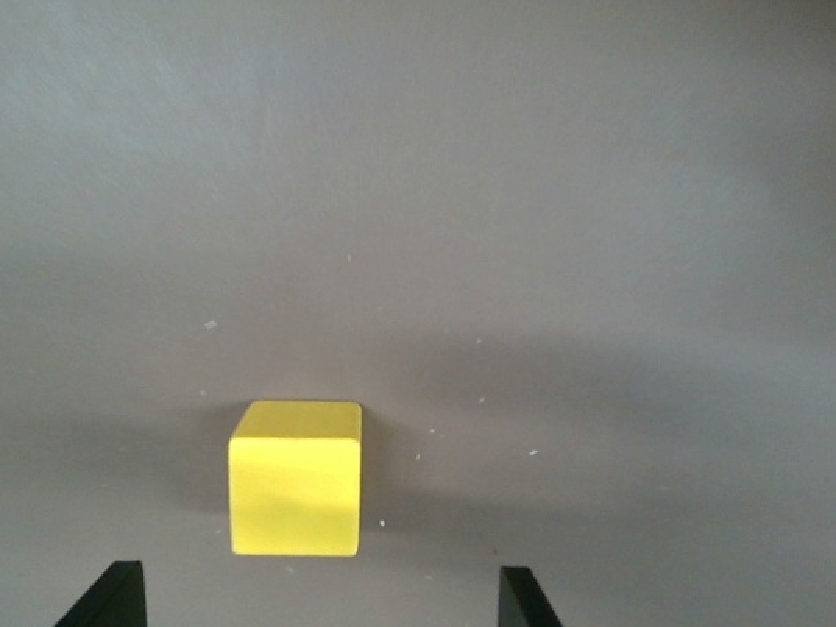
To fit around the block, the fingers should spread 2.0 inches.
